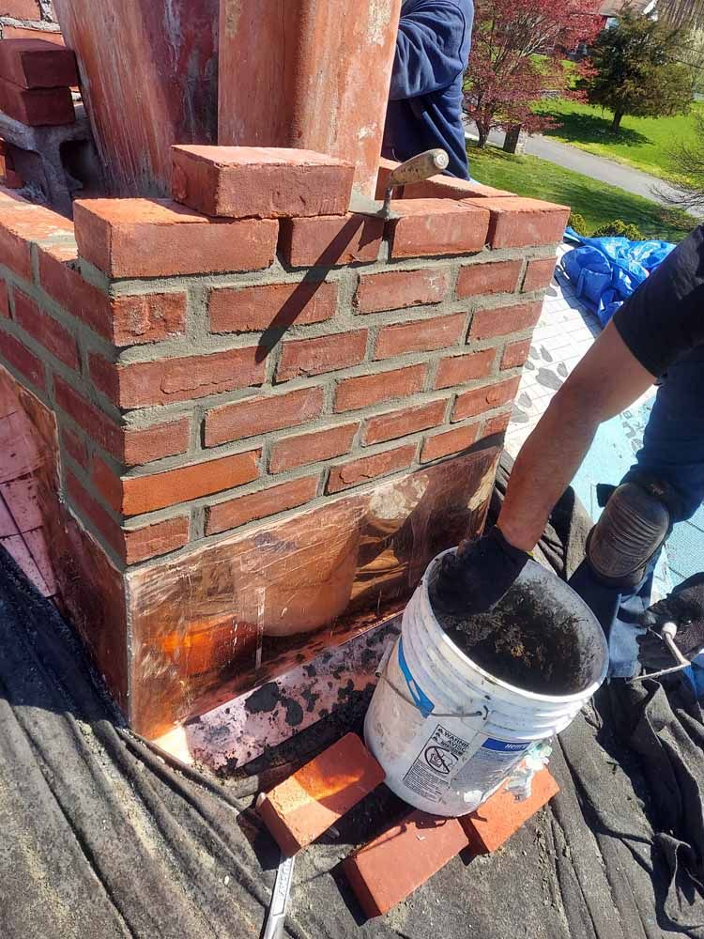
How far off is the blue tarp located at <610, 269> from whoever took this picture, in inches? 120.9
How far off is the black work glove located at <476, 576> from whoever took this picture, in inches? 47.7
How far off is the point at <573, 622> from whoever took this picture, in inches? 51.2
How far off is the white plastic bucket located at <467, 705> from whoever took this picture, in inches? 43.1
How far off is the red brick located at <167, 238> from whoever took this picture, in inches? 33.5
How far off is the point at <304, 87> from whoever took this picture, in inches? 39.8
